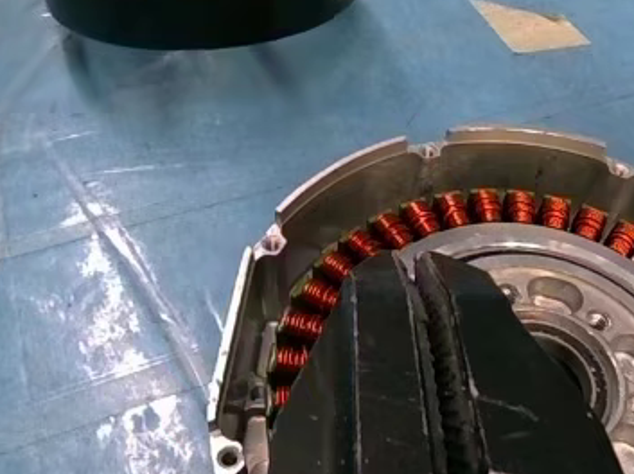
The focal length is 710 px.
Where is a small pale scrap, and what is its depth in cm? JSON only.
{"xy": [523, 29], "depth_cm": 22.1}
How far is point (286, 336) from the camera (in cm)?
11.5
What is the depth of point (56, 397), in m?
0.131
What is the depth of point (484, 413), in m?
0.064
